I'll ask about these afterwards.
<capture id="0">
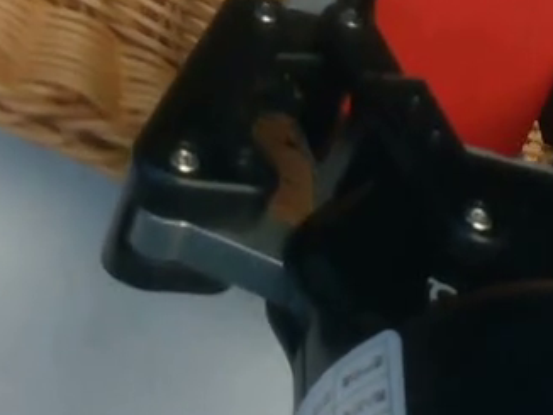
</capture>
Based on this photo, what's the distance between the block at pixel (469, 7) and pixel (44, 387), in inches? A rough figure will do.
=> 8 inches
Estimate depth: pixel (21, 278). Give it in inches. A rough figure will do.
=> 14 inches
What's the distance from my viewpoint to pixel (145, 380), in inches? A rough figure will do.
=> 14 inches
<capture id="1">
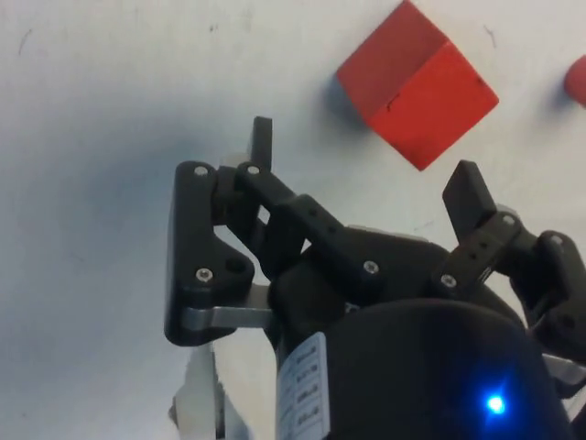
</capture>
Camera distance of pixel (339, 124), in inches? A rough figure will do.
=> 12 inches
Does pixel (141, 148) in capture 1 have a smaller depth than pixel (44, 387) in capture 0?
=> yep
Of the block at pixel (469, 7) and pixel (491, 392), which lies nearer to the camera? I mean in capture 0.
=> pixel (491, 392)
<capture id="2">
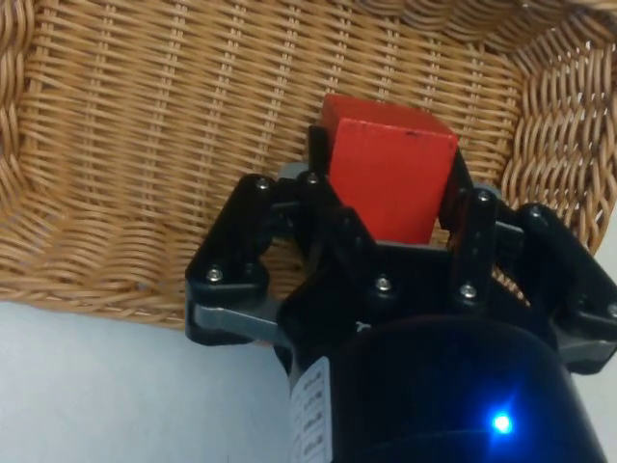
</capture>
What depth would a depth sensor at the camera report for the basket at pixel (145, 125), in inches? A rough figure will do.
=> 11 inches
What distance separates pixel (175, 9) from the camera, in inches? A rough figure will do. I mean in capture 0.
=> 13 inches
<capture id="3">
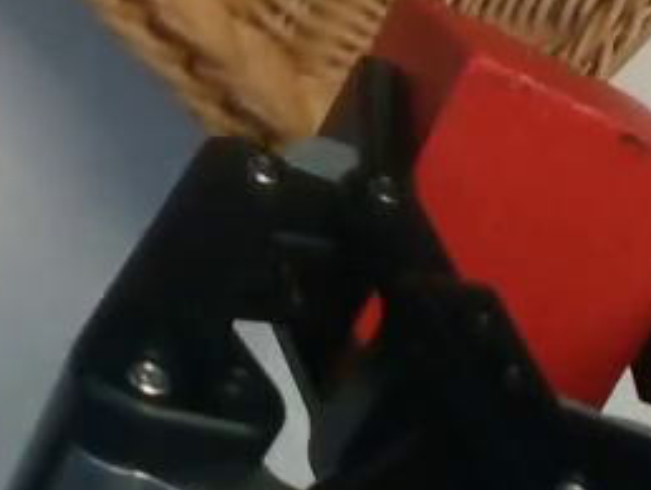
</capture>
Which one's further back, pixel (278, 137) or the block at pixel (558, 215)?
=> pixel (278, 137)
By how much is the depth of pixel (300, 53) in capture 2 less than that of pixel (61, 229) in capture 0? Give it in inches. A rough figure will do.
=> 2 inches
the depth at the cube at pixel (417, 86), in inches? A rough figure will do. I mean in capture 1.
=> 10 inches
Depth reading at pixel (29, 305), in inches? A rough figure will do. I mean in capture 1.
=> 14 inches
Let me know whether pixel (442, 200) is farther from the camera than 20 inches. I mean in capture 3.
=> nope
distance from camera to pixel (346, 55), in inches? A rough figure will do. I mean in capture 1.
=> 11 inches
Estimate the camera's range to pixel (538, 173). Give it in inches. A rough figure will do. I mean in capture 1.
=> 15 inches
